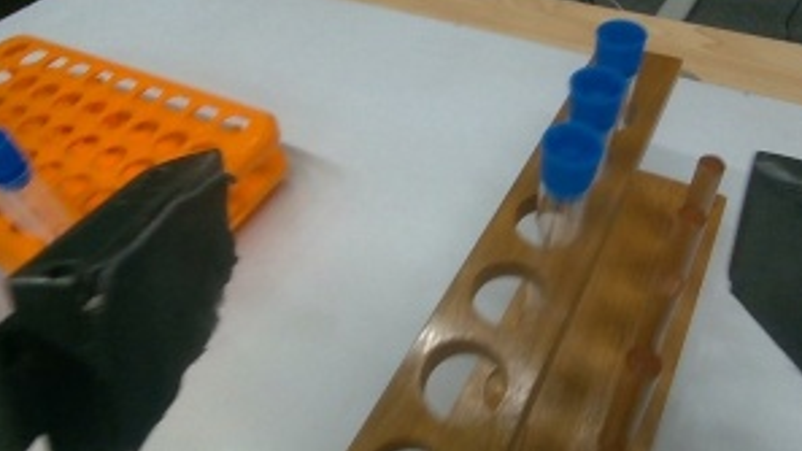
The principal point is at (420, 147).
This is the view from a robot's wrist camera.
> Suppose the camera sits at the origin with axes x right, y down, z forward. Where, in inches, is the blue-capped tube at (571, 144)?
1.6, 0.0, 6.3
